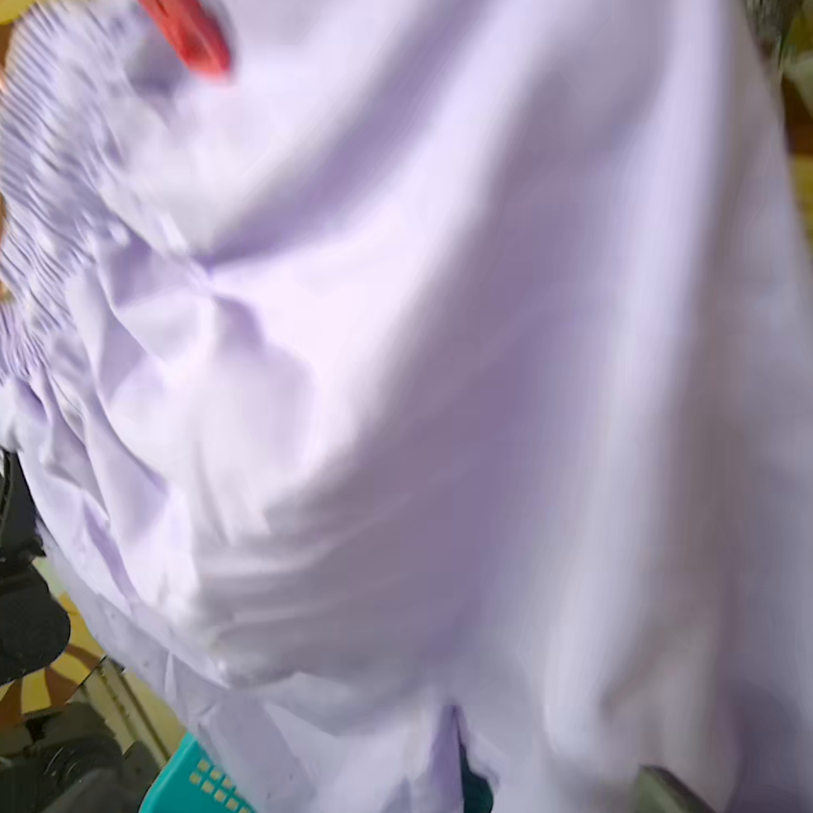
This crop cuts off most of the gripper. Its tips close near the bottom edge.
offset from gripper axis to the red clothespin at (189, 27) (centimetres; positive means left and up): 4.3, 11.9
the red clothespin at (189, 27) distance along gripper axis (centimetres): 9.5
